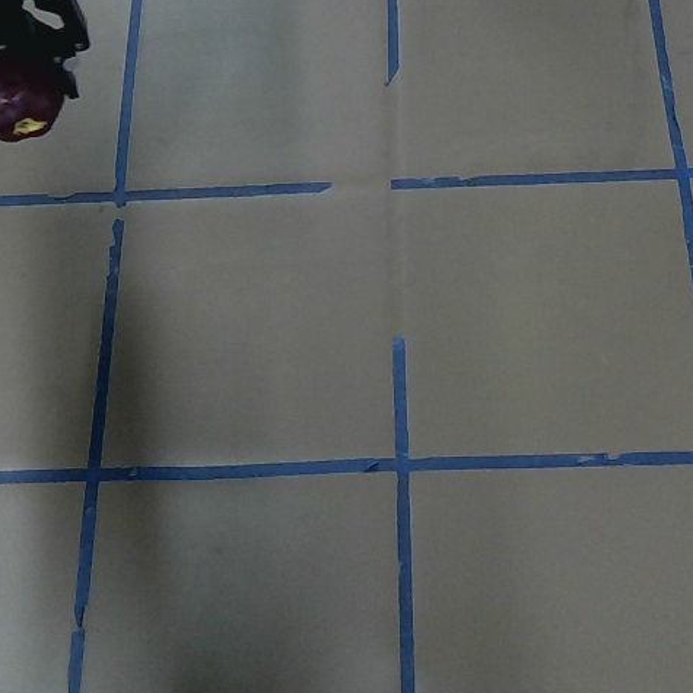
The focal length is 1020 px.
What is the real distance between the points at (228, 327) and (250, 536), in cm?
16.6
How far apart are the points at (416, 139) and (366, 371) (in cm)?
21.3
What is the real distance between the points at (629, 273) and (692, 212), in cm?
8.1
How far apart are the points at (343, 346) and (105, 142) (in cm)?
28.9
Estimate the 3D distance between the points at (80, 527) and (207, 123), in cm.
35.8
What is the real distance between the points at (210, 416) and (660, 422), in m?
0.35
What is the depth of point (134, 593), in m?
0.76
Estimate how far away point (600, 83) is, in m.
0.91
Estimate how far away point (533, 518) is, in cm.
76.6
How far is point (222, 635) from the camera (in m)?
0.74
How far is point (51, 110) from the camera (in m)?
0.72
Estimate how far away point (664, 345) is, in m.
0.81
